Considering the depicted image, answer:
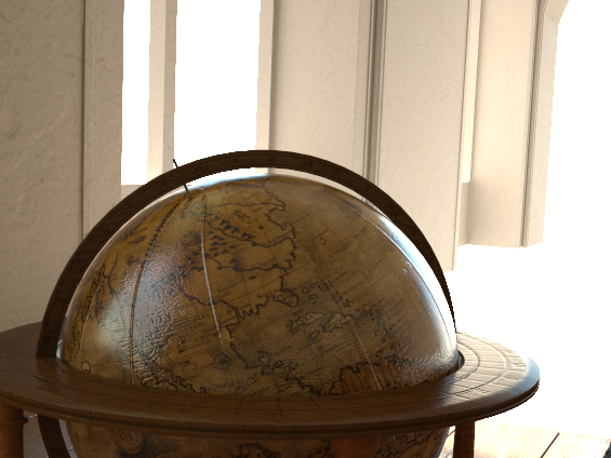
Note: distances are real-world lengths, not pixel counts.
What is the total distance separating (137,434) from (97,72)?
4383mm

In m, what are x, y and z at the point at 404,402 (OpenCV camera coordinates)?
(0.19, 0.32, 1.77)

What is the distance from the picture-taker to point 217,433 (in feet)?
5.30

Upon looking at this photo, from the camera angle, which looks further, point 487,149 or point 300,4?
point 487,149

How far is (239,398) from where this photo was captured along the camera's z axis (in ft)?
5.80

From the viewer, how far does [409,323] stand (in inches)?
76.6

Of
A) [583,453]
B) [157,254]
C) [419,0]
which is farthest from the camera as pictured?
[419,0]

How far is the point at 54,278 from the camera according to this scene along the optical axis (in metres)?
5.55

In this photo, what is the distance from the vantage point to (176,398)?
1755mm

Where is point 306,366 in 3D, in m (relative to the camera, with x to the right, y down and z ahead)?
(0.00, 0.26, 1.81)

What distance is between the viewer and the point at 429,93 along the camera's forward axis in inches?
452

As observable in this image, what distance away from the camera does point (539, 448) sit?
15.7 feet

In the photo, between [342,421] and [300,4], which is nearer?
[342,421]

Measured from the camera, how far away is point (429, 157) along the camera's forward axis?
11.7 meters

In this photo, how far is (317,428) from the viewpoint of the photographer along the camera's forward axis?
5.32 feet

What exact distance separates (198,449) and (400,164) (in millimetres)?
9047

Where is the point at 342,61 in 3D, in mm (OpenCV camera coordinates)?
(373, -1671, 9670)

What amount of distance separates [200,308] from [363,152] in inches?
322

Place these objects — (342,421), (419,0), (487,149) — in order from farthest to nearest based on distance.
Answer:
1. (487,149)
2. (419,0)
3. (342,421)

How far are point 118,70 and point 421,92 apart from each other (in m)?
5.67

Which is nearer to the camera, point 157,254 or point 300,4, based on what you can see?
point 157,254

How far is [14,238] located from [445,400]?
3895 millimetres

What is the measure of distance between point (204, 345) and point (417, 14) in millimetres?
9541
